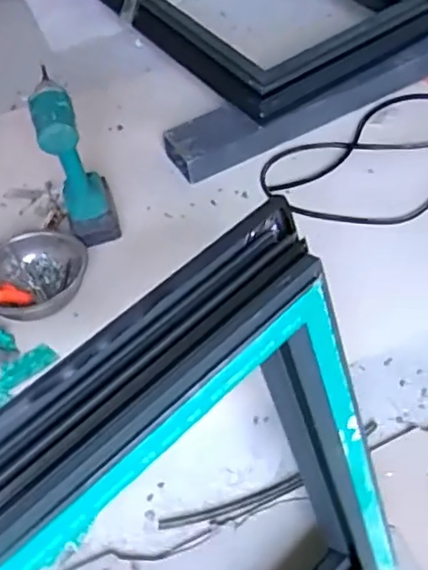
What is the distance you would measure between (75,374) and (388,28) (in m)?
1.074

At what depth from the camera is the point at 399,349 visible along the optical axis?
0.922 meters

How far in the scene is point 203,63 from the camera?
1259mm

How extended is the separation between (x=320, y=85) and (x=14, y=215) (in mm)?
611

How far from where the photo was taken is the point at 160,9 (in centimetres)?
132.8

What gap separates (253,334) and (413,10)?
41.83 inches

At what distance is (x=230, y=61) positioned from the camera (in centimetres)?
121.7

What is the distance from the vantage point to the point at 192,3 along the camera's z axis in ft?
4.943

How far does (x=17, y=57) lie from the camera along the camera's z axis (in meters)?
1.516

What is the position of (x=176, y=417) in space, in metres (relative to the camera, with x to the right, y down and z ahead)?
(-0.023, 0.082, 0.394)

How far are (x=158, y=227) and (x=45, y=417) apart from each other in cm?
77.0

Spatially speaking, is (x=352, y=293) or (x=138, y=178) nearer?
(x=352, y=293)

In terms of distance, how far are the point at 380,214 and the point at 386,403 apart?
1.173ft

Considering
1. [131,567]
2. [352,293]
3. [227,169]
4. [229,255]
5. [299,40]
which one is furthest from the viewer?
[299,40]

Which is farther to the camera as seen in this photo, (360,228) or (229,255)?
(360,228)

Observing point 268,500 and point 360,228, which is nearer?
point 268,500

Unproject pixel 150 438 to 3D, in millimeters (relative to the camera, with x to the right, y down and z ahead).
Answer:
(-39, 94, 386)

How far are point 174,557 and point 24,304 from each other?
442mm

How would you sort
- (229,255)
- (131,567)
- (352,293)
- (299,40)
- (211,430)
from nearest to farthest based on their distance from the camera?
(229,255) < (131,567) < (211,430) < (352,293) < (299,40)

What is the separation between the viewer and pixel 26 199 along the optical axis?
1155mm

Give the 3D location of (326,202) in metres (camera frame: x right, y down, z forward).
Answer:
(0.195, -0.142, 1.103)

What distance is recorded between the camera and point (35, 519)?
14.01 inches

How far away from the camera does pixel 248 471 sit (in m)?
0.827
